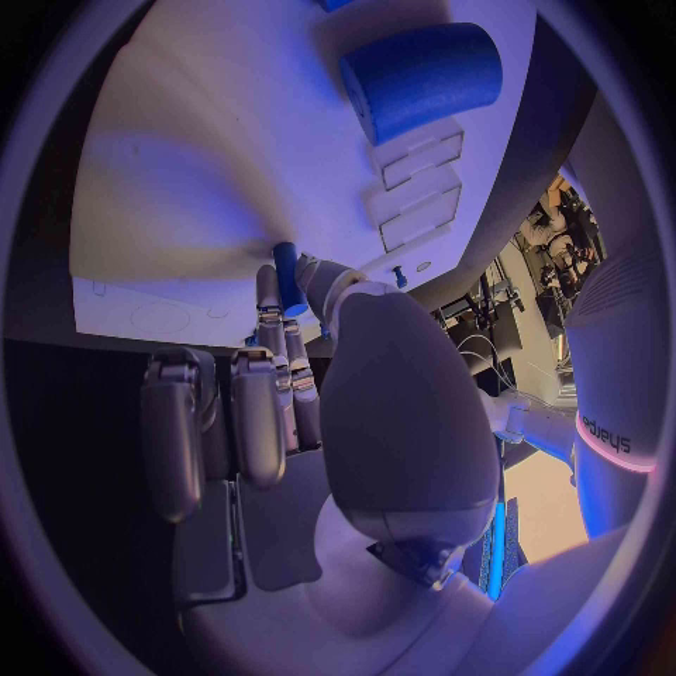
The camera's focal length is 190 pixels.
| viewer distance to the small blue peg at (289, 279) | 115 mm |
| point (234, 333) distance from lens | 240 mm |
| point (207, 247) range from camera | 107 mm |
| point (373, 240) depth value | 167 mm |
